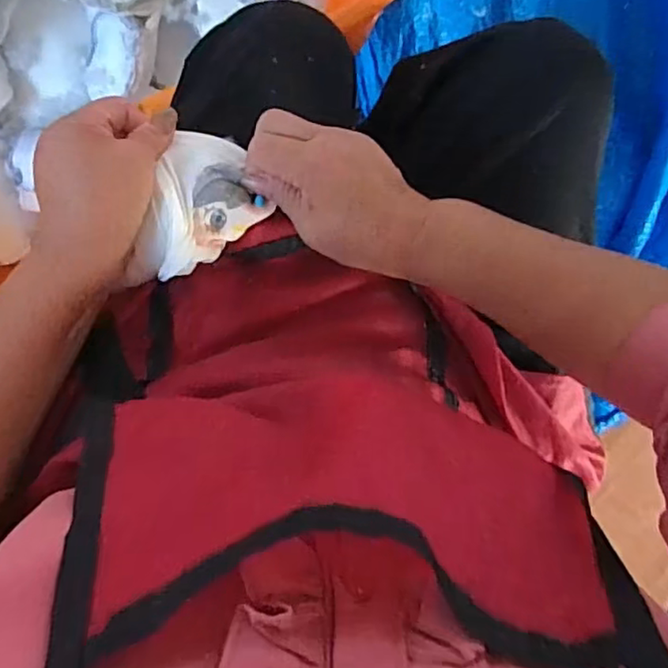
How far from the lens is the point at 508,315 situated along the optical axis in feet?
1.208

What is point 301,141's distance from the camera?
0.356 meters

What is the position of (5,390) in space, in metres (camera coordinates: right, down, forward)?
(-0.173, 0.026, 0.334)

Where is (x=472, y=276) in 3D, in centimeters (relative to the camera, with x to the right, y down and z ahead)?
(7.9, -3.7, 36.2)

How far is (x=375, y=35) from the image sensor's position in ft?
2.630

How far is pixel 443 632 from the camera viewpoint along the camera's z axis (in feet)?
0.709

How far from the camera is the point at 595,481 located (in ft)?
1.557

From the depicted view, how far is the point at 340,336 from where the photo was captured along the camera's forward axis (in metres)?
0.417

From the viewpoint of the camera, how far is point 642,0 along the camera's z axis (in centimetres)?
82.8

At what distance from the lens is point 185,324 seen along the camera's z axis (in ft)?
1.314

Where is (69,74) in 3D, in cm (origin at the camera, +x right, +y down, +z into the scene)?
(-31.8, -31.7, 71.4)

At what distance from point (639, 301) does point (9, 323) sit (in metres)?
0.329

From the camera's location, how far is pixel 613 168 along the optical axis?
34.20 inches
